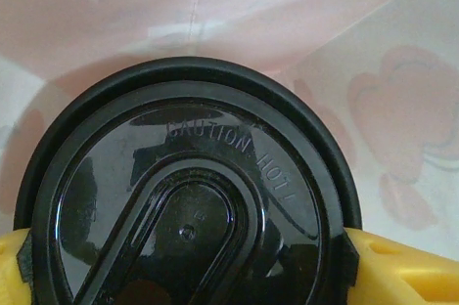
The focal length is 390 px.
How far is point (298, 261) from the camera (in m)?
0.09
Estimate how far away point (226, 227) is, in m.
0.09
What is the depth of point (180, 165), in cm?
9.0
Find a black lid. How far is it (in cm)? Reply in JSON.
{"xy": [188, 202], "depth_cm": 8.9}
